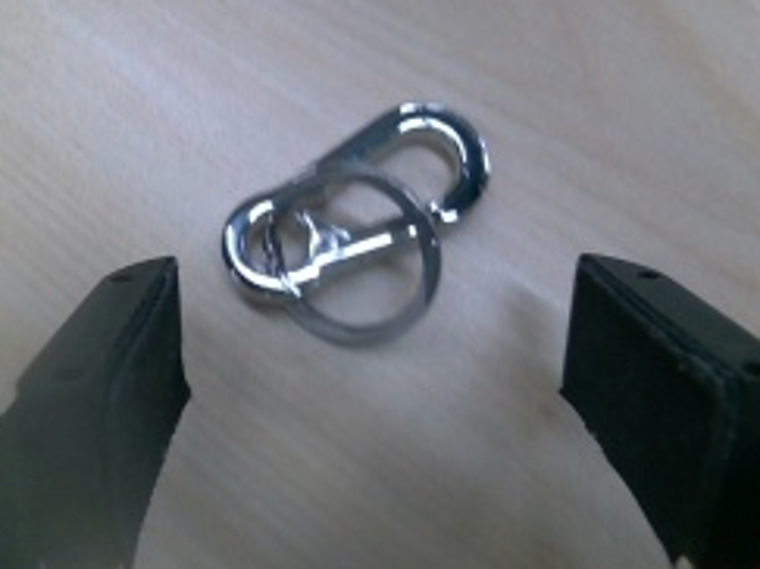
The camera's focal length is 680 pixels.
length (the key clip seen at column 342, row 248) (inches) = 1.8
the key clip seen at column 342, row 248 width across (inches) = 1.3
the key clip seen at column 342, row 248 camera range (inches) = 4.8
